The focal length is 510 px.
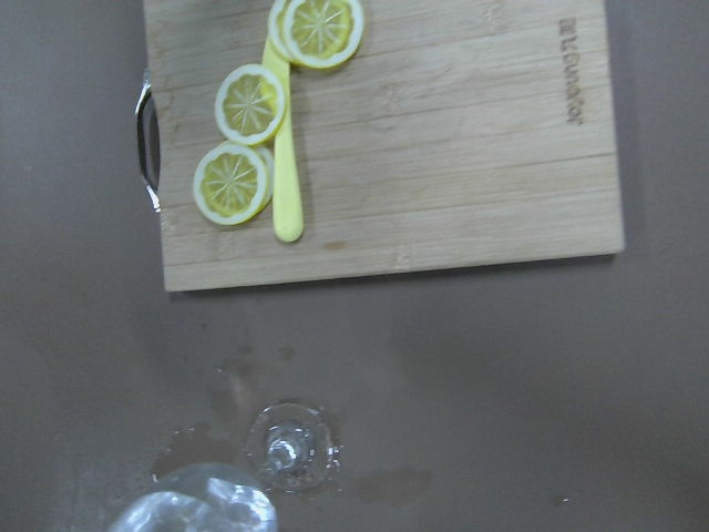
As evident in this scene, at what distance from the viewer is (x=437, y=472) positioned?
37.2 cm

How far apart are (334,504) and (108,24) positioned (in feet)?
1.407

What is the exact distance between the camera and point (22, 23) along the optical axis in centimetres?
44.4

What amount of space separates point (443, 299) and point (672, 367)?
0.156 metres

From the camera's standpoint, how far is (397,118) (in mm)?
362

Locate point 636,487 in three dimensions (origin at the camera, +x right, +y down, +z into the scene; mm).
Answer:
(189, 150, 344)

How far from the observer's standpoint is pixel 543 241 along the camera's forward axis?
0.342 meters

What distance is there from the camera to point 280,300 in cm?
39.6

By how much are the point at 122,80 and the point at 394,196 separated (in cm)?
25.2

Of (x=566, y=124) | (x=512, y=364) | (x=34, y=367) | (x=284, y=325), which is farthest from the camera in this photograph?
(x=34, y=367)

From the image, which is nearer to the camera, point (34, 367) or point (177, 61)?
point (177, 61)

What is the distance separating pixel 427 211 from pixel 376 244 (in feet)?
0.140

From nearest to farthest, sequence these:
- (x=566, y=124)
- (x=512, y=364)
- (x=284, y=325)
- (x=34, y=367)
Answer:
(x=566, y=124) → (x=512, y=364) → (x=284, y=325) → (x=34, y=367)

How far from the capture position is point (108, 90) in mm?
427

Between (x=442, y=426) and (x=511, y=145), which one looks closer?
(x=511, y=145)

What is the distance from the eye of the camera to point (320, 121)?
1.226ft

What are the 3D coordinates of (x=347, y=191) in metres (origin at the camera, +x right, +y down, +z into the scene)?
(-0.006, -0.053, 0.370)

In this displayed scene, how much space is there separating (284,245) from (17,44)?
308 millimetres

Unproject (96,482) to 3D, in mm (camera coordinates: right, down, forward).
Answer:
(-219, 185, 432)

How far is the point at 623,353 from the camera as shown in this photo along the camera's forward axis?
34.5 centimetres

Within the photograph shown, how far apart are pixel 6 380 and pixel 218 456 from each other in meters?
0.210

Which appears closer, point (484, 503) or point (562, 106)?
point (562, 106)

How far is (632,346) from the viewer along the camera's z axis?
34.4 centimetres
